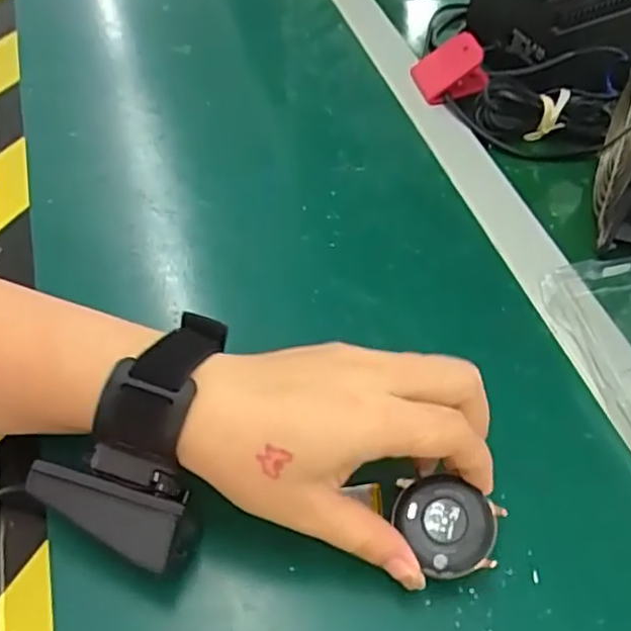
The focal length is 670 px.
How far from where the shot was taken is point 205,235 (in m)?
0.43

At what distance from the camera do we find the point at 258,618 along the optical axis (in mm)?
277

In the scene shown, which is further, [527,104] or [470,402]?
[527,104]

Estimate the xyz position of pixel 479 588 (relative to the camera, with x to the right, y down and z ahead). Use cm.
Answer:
(7.2, 12.0, 28.5)

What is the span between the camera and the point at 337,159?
18.99 inches

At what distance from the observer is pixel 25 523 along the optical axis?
0.31 m

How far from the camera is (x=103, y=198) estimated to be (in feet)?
1.48

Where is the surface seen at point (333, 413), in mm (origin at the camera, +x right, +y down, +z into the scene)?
(7, 38, 256)

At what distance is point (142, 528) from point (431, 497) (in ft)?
0.39

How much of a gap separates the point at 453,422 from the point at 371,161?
0.873ft

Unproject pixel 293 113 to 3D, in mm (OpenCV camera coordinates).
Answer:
(-16, -155, 531)

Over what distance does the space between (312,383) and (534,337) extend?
0.17m

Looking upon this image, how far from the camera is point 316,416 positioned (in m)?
0.26

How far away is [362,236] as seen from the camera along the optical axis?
445 millimetres

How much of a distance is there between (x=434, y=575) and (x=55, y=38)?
1.912 ft

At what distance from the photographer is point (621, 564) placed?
0.29m

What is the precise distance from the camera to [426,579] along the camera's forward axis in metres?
0.27

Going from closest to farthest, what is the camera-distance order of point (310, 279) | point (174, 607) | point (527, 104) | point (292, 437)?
point (292, 437), point (174, 607), point (310, 279), point (527, 104)

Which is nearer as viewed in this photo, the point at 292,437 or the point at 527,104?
the point at 292,437

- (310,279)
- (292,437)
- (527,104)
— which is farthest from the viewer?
(527,104)

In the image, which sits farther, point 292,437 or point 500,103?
point 500,103

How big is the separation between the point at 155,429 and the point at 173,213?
0.21 meters

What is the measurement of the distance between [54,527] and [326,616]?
0.13 metres
